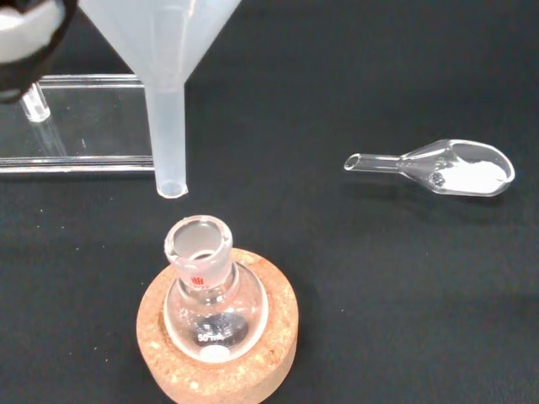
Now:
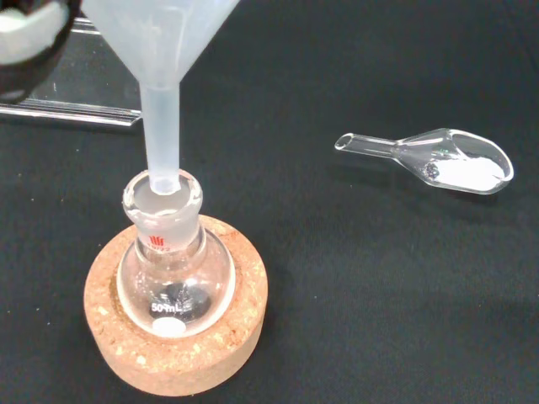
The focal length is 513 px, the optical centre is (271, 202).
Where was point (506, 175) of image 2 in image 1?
[508, 176]
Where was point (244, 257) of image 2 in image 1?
[273, 282]
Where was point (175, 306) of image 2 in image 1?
[218, 335]
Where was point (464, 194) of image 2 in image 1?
[470, 198]
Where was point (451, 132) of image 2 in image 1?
[452, 142]
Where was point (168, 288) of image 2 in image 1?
[209, 319]
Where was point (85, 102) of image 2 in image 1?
[112, 154]
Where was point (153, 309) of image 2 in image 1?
[200, 339]
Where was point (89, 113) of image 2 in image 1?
[118, 163]
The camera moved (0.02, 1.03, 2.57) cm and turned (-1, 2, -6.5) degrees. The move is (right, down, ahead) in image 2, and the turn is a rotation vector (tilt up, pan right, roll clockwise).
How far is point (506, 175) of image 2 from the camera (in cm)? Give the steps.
Match in image 1: (508, 176)
Lens distortion: small
Corrected for the turn = (508, 176) rotated by (1, -2, 6.5) degrees = (489, 193)
Parallax in y = 193 - 175 = 18 px
Pixels from centre = 193 - 202 = -9 px
Depth = (focal length * move down - pixels from centre * move ahead) / parallax = (513 * 1.03 - (-9) * 2.57) / 18 = (528.39 - (-23.13)) / 18 = 551.52 / 18 = 30.6 cm
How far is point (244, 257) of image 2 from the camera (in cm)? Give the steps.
Match in image 1: (273, 282)
Lens distortion: small
Corrected for the turn = (273, 282) rotated by (1, -2, 6.5) degrees = (247, 272)
Parallax in y = 272 - 257 = 15 px
Pixels from centre = 272 - 202 = 70 px
Depth = (focal length * move down - pixels from centre * move ahead) / parallax = (513 * 1.03 - 70 * 2.57) / 15 = (528.39 - 179.9) / 15 = 348.49 / 15 = 23.2 cm
